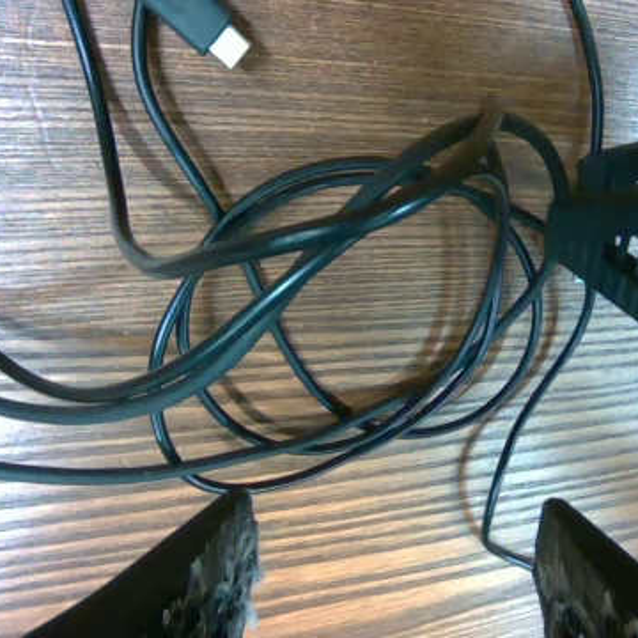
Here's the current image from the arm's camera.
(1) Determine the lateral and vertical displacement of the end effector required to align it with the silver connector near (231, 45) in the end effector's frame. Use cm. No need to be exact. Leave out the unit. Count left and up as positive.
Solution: 4, 7
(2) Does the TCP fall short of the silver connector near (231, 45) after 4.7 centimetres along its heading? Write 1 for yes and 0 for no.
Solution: 1
